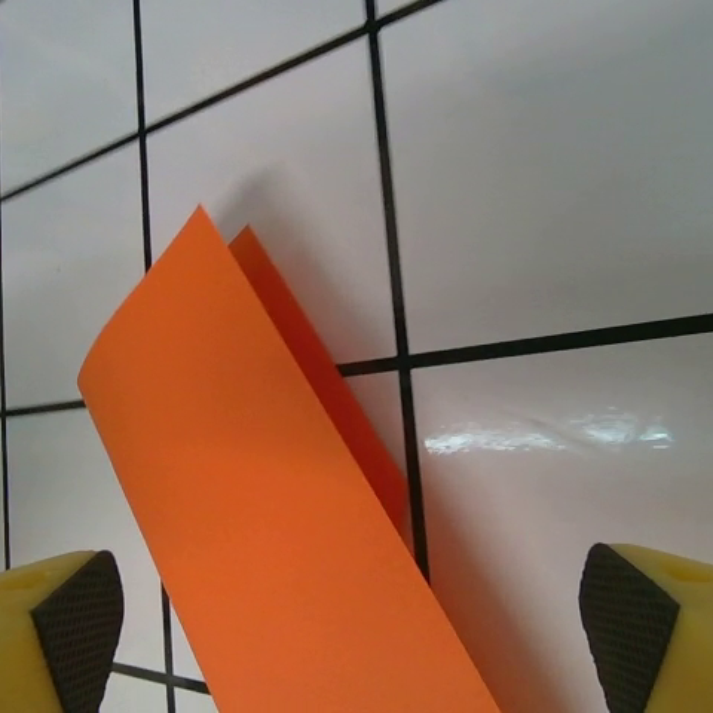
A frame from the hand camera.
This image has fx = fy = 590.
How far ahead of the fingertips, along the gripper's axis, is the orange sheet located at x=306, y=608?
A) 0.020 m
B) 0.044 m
B)
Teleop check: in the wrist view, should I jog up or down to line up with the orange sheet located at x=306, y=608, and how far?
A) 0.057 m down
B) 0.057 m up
A)
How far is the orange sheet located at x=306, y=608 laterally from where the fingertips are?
0.011 m to the left
